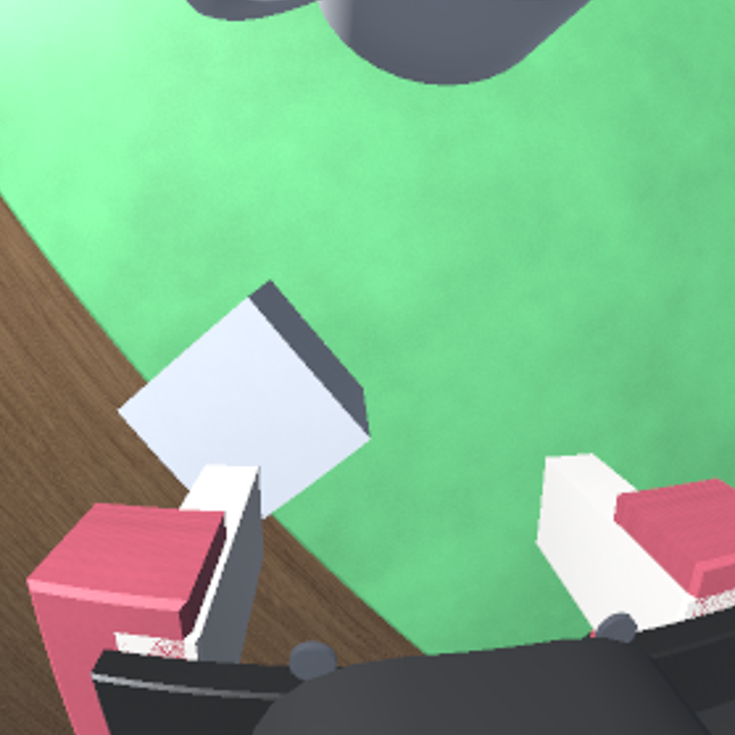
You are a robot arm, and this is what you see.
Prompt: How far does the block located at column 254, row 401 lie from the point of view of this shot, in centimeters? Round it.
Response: approx. 14 cm

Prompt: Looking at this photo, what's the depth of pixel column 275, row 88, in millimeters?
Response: approx. 167 mm

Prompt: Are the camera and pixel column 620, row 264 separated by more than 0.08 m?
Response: yes

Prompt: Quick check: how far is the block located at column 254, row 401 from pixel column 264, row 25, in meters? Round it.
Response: approx. 0.12 m

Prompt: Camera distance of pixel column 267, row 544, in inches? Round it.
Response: approx. 38 in

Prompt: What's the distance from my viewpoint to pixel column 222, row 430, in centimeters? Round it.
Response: approx. 14 cm

